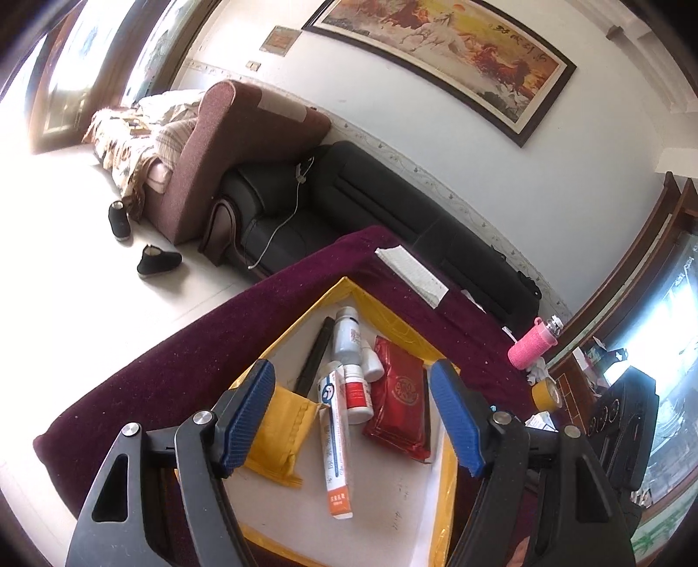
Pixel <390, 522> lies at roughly 7 in from the camera.
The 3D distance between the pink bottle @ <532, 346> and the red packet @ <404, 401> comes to 22 in.
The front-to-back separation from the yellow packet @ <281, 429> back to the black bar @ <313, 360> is 4 in.
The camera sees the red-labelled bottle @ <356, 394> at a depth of 10 in.
